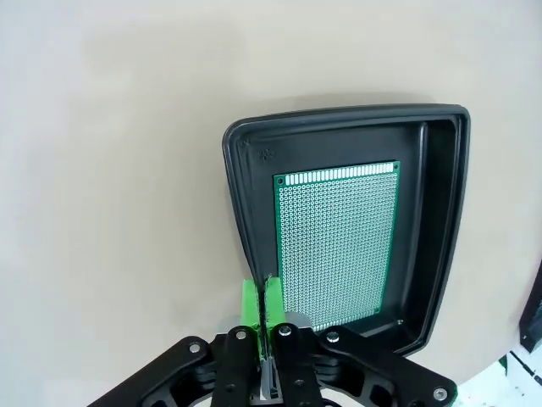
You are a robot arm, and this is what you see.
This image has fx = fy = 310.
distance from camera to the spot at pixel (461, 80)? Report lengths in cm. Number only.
16.3
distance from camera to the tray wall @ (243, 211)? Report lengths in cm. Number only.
13.1
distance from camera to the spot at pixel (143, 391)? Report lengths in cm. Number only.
7.5
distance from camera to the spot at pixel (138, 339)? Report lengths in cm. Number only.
18.0
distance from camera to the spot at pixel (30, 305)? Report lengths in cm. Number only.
15.4
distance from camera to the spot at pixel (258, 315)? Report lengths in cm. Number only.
12.5
